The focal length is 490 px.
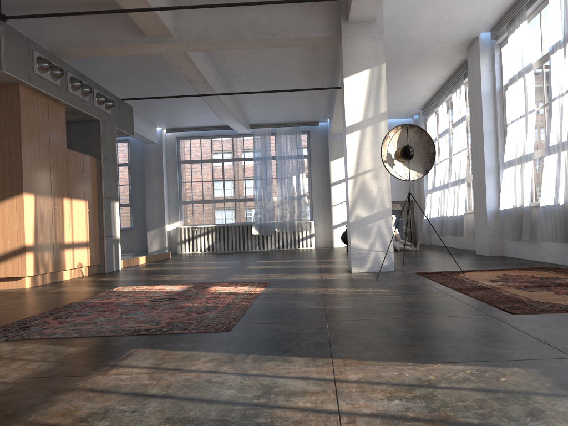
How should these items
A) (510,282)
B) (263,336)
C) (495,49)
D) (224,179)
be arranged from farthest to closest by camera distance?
(224,179) → (495,49) → (510,282) → (263,336)

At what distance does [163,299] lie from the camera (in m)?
4.76

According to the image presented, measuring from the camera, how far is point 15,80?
638 centimetres

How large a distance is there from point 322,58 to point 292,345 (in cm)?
801

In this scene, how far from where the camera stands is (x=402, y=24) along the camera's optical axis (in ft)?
26.8

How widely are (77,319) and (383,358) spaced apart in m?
2.57

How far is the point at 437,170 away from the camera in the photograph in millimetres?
13100

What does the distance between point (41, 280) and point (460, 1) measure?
7.36 meters

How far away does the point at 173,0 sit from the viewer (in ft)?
23.0

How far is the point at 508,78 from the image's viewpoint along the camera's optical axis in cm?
812

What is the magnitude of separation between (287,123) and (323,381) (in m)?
13.9

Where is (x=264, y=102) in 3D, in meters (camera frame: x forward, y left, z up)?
(12.81, 1.05, 3.17)

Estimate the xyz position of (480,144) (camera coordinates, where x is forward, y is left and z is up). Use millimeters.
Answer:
(8996, -3217, 1451)

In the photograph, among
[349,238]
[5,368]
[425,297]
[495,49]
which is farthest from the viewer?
[495,49]

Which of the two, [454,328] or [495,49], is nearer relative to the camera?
[454,328]

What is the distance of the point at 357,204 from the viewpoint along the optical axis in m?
6.78

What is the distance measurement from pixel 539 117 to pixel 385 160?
113 inches

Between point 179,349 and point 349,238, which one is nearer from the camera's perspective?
point 179,349

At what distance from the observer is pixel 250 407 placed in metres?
1.78

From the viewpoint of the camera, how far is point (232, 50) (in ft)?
29.7

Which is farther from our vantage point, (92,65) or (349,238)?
(92,65)

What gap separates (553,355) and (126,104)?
9.56m

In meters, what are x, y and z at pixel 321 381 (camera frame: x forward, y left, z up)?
(2.05, -0.07, -0.66)
